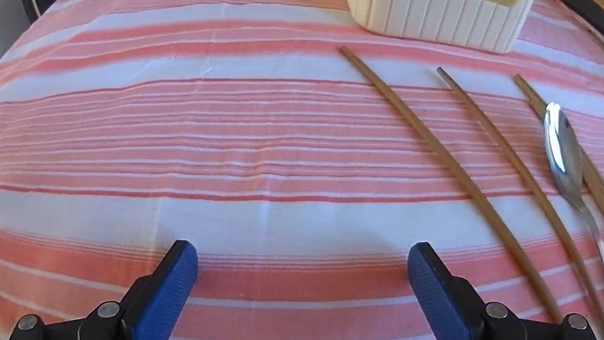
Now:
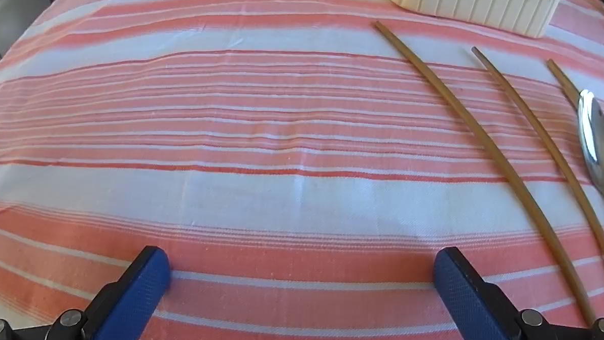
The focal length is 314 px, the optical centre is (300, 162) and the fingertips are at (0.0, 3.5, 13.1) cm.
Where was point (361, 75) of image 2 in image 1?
[325, 100]
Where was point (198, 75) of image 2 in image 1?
[169, 104]
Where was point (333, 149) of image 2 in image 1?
[297, 175]
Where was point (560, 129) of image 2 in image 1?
[525, 142]
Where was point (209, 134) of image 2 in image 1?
[180, 162]
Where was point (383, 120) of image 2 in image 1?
[346, 144]
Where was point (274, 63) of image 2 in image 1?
[242, 91]
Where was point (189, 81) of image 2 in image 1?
[161, 110]
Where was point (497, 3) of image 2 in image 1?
[463, 22]
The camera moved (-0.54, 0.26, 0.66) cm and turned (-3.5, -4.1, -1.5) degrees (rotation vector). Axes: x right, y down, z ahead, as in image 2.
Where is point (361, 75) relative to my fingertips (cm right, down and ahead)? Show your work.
Match in image 1: (325, 100)
Lens distortion: too large to triangulate
Depth by eye: about 16.3 cm
Right of the camera: about 3.3 cm
Down from the camera: about -4.7 cm
From the fingertips = (right, down, depth) - fingertips = (3.3, -4.7, 16.3) - (0.0, 3.5, 13.1) = (3.3, -8.2, 3.2) cm
Would the fingertips close on that exact spot? no
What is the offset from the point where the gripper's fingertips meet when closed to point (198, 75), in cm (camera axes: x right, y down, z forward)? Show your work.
Match in image 1: (169, 104)
Lens distortion: small
Without the rotation = (169, 104) rotated by (3.5, 4.1, 1.5) degrees = (195, 83)
Parallax in y = 83 - 75 = 8 px, too small to triangulate
Depth by eye: about 16.5 cm
Right of the camera: about -5.7 cm
Down from the camera: about -4.9 cm
From the fingertips = (right, down, depth) - fingertips = (-5.7, -4.9, 16.5) - (0.0, 3.5, 13.1) = (-5.7, -8.4, 3.4) cm
Would the fingertips close on that exact spot? no
